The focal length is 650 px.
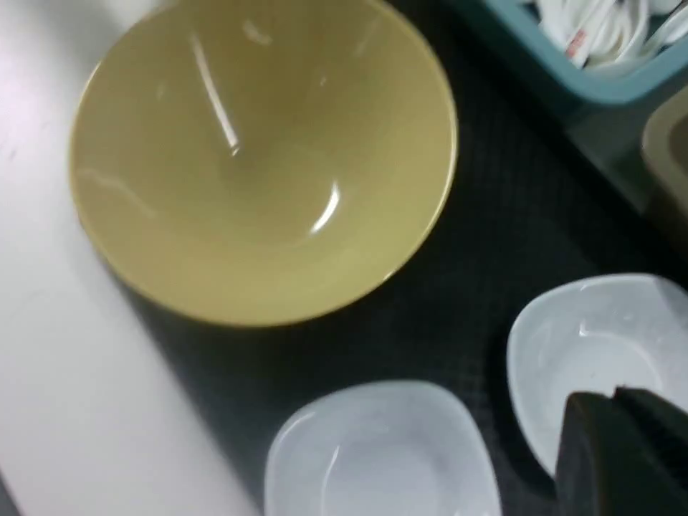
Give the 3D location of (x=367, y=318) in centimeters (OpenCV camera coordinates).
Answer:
(1.5, 3.9, 41.7)

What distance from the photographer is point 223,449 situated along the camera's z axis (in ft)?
1.29

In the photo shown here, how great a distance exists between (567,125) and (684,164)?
0.08m

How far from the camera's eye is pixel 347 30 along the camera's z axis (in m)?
0.41

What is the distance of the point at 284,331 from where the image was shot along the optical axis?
16.42 inches

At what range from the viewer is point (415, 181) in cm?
38.3

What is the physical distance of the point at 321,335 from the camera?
41.5 cm

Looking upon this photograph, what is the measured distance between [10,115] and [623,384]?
455mm

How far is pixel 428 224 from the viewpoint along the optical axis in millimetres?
351

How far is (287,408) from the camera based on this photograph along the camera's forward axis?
0.40 m

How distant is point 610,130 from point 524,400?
0.20m

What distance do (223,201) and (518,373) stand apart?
220mm

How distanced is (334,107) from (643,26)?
22.4 cm

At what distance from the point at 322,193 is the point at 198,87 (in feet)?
0.34

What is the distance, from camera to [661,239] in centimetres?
41.4

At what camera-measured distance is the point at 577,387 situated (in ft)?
1.29

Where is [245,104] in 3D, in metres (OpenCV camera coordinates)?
(-0.066, -0.103, 0.441)

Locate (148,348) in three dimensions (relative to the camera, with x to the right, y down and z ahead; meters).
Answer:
(-0.123, 0.057, 0.416)
